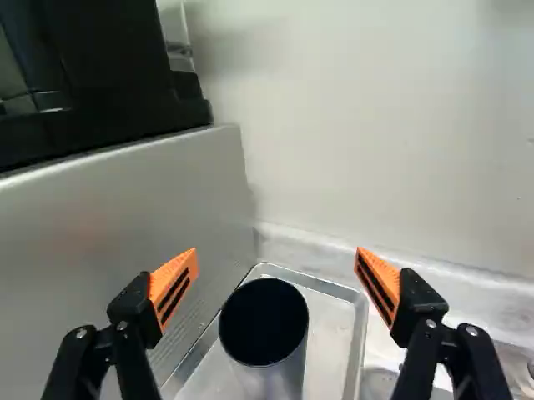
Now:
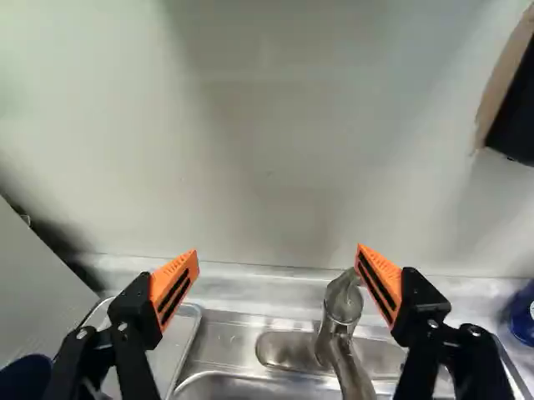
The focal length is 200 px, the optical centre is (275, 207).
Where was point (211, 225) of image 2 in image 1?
[410, 201]
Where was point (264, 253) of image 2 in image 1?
[463, 246]
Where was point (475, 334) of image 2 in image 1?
on the gripper
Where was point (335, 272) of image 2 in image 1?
out of view
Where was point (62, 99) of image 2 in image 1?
[323, 60]
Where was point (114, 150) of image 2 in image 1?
[347, 111]
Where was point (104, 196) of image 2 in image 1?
[305, 160]
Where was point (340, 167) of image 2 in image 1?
out of view
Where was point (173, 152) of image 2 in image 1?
[416, 112]
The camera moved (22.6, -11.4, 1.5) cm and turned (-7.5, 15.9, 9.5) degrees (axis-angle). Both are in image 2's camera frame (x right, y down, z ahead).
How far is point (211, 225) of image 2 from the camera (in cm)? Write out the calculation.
Same point in image 1: (410, 201)
Lens distortion: small
Corrected for the turn = (410, 201) rotated by (7.5, -15.9, -9.5) degrees = (338, 161)
Parallax in x = 338 - 211 = 127 px
Pixels from centre = 338 - 275 = 63 px
Depth = (focal length * move right - pixels from centre * move ahead) / parallax = (200 * 22.6 - 63 * 1.5) / 127 = (4520 - 94.5) / 127 = 4425.5 / 127 = 34.8 cm
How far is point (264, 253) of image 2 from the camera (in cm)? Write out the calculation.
Same point in image 1: (463, 246)
Lens distortion: small
Corrected for the turn = (463, 246) rotated by (7.5, -15.9, -9.5) degrees = (379, 193)
Parallax in x = 379 - 264 = 115 px
Pixels from centre = 379 - 275 = 104 px
Depth = (focal length * move right - pixels from centre * move ahead) / parallax = (200 * 22.6 - 104 * 1.5) / 115 = (4520 - 156) / 115 = 4364 / 115 = 37.9 cm
